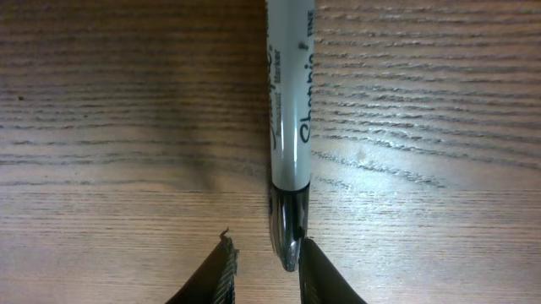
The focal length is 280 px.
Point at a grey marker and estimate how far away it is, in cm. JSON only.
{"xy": [290, 13], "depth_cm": 6.2}
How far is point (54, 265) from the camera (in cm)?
14.2
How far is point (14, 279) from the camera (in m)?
0.152
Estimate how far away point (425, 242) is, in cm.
12.0
